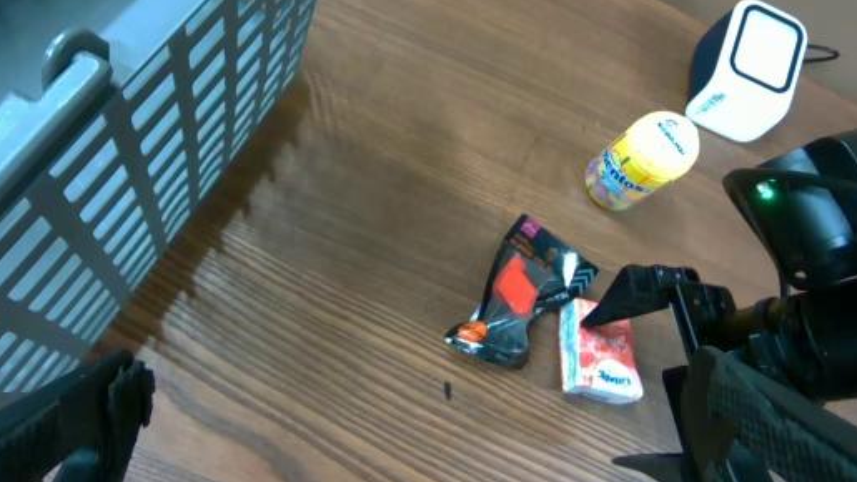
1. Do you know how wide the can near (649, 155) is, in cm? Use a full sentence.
In reality, the can near (649, 155) is 5.3cm wide.
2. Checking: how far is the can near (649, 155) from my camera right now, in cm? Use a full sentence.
The depth of the can near (649, 155) is 43.8cm.
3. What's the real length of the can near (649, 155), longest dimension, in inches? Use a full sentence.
The physical length of the can near (649, 155) comes to roughly 4.1in.
